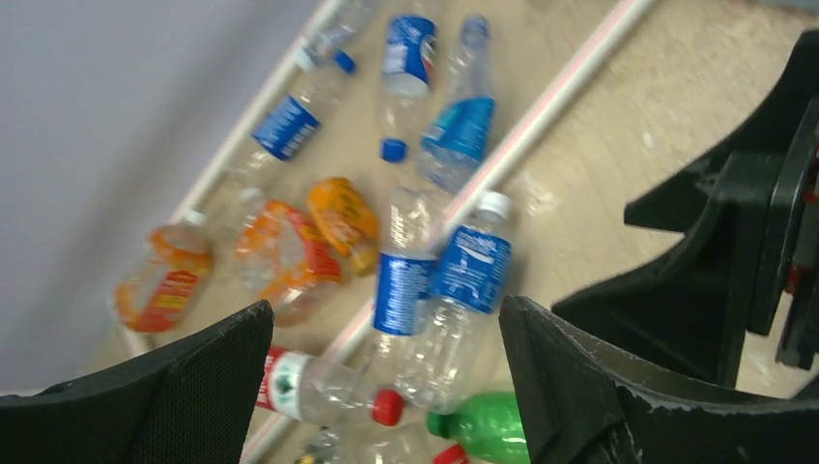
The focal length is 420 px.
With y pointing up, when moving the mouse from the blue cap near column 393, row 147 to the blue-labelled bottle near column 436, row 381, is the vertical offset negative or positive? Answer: Negative.
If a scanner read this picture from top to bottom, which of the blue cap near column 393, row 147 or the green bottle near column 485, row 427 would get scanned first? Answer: The blue cap.
